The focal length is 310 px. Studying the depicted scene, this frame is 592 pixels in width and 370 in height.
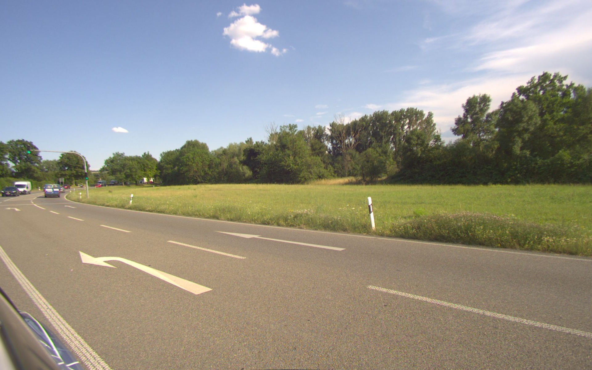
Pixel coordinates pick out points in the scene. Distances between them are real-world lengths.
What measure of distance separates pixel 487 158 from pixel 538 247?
35.3 m

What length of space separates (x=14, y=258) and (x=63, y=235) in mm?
3751

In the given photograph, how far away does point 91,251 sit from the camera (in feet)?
24.1

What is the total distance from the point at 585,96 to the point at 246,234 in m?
41.2

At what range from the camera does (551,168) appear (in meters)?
31.2

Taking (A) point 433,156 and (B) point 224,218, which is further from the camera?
(A) point 433,156

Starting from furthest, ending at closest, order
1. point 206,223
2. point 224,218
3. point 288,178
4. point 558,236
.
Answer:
point 288,178, point 224,218, point 206,223, point 558,236

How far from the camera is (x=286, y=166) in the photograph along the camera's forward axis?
66.3 m

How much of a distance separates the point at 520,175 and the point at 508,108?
7620mm

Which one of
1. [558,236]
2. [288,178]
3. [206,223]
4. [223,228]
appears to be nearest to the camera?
[558,236]

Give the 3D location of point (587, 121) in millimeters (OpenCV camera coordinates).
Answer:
(32720, -6652, 34028)

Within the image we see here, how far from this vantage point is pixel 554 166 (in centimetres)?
3096

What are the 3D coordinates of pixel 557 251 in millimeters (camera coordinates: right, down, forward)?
(5326, 1318, 6148)

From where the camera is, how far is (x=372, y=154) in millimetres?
46691

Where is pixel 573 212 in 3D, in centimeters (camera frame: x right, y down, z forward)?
(931, 91, 1013)

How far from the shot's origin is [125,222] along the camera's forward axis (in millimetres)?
13496

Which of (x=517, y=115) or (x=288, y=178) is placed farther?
(x=288, y=178)

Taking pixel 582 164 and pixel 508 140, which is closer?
pixel 582 164

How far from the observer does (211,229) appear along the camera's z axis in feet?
35.5

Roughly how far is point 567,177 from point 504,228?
105 ft

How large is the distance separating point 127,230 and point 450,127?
45.2 metres

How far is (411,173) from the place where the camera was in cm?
4433

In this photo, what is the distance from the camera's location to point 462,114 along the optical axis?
4430cm
